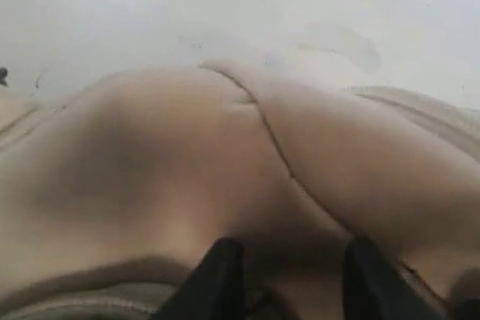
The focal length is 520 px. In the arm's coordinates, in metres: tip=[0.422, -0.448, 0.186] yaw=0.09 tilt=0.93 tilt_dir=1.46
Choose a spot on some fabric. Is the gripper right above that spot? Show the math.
Fabric: at (290, 248)
Where the gripper would land: (288, 282)
Error right in the image ≈ 0.000 m
Error up in the image ≈ 0.007 m
Image right, in the arm's axes = (cos(yaw), sin(yaw)) = (cos(0.09), sin(0.09)) = (0.996, 0.090)
Image up, in the arm's axes = (-sin(yaw), cos(yaw)) = (-0.090, 0.996)
Move = error right * image right + error up * image up = 0.000 * (0.996, 0.090) + 0.007 * (-0.090, 0.996) = (-0.001, 0.007) m
Target = tip + move = (0.422, -0.448) + (-0.001, 0.007) = (0.421, -0.441) m
Length of the move = sqrt((-0.001)^2 + 0.007^2) = 0.007 m
Lined up (within 0.02 m)? 0.007 < 0.02, so yes
